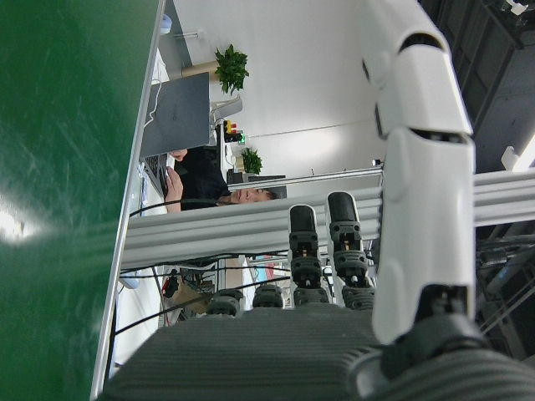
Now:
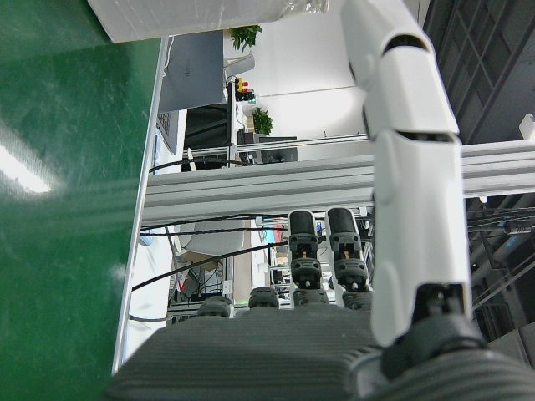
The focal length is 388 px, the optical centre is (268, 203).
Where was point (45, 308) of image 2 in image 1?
[15, 351]
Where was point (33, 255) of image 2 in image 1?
[4, 298]
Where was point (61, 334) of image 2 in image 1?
[32, 378]
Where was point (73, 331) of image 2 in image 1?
[44, 375]
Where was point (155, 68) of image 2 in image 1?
[137, 115]
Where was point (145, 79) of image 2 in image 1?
[125, 126]
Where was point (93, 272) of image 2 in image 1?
[67, 315]
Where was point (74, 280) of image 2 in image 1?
[47, 322]
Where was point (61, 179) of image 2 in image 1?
[36, 223]
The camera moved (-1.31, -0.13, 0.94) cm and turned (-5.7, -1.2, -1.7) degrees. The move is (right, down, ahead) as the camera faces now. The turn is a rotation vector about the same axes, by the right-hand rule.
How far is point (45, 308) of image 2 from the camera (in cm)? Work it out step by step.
In image 1: (15, 351)
Lens distortion: small
Corrected for the turn = (15, 351) rotated by (5.7, 1.2, 1.7) degrees = (30, 300)
Disparity in x = 30 − 45 = -15 px
Pixels from centre = 30 − 268 = -238 px
Depth = (focal length × move right − pixels from centre × move ahead) ÷ disparity = (388 × (-1.31) − (-238) × 0.94) ÷ (-15) = (-508.28 − (-223.72)) ÷ (-15) = -284.56 ÷ (-15) = 19.0 cm
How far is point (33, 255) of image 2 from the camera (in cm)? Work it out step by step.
In image 1: (4, 298)
Lens distortion: small
Corrected for the turn = (4, 298) rotated by (5.7, 1.2, 1.7) degrees = (18, 249)
Disparity in x = 18 − 33 = -15 px
Pixels from centre = 18 − 268 = -250 px
Depth = (focal length × move right − pixels from centre × move ahead) ÷ disparity = (388 × (-1.31) − (-250) × 0.94) ÷ (-15) = (-508.28 − (-235)) ÷ (-15) = -273.28 ÷ (-15) = 18.2 cm
